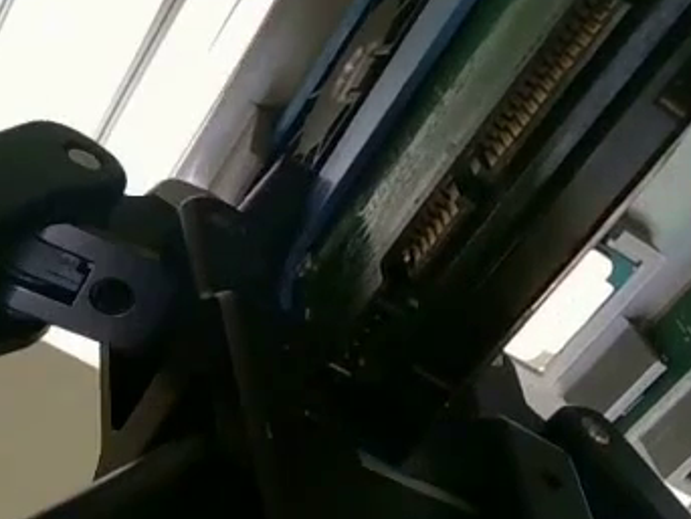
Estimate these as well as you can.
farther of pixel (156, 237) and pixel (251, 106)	Pixel (251, 106)
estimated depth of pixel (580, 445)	116mm
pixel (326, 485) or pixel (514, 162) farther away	Pixel (514, 162)
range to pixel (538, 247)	112mm
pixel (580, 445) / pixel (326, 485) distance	51mm
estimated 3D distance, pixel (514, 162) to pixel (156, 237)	53mm
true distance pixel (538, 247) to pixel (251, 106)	131mm
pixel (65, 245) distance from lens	107mm
